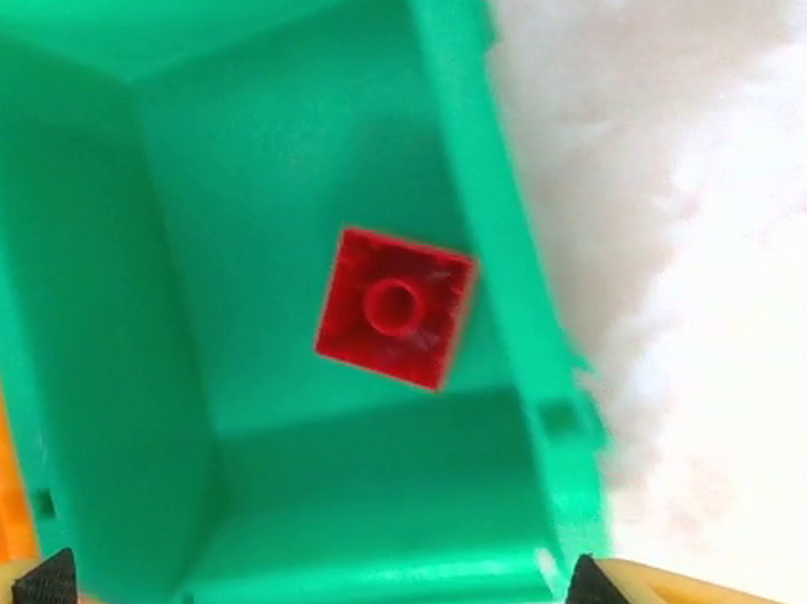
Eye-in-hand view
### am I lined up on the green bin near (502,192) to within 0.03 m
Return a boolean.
false

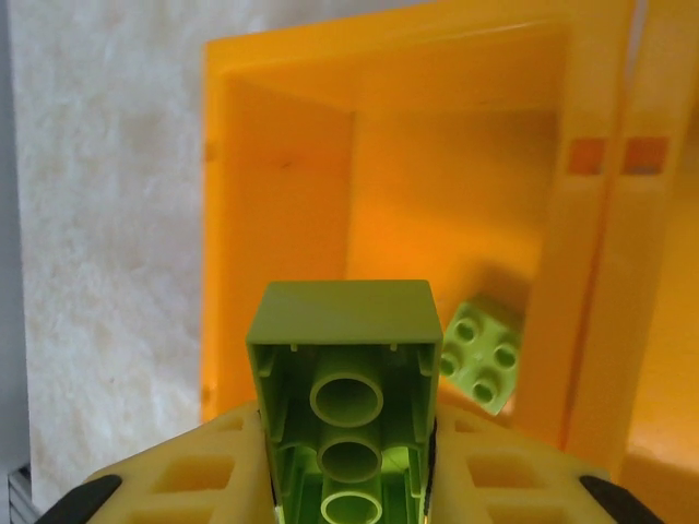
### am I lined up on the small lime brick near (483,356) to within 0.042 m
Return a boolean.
false

